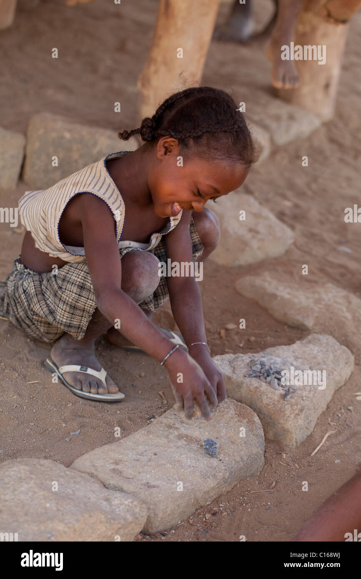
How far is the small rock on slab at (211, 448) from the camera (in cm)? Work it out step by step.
Endpoints: (210, 438), (210, 455)
Actual size ≈ 5.6 cm
Size in pixels = 455 - 438 = 17 px
Focal length ≈ 560 px
Distance from the camera = focal length × actual size / size in pixels = 560 × 5.6 / 17 = 184.5 cm
